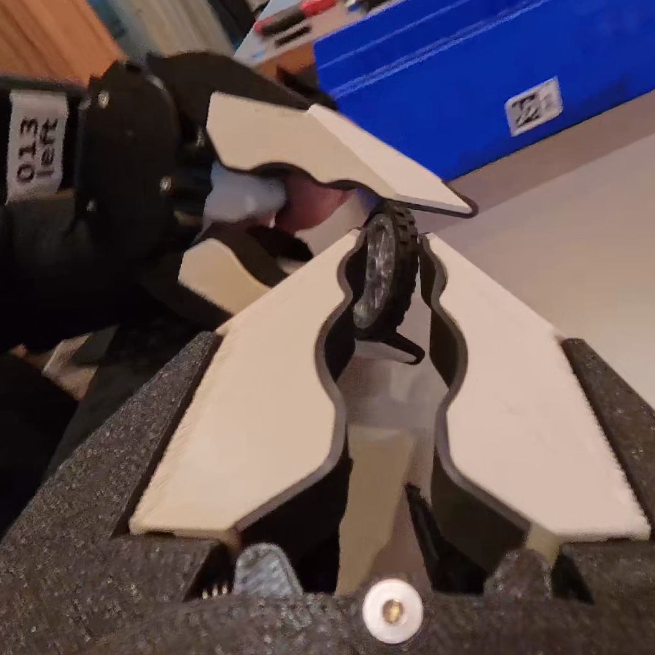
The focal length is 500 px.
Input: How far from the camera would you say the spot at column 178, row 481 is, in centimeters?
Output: 7.3 cm.
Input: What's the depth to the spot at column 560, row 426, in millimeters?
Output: 74 mm.
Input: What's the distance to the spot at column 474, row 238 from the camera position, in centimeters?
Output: 32.6 cm.
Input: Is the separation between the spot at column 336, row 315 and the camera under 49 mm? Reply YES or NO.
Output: NO.
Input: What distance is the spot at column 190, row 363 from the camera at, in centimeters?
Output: 9.3 cm.
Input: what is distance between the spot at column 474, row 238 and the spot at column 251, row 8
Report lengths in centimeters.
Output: 242.9 cm.
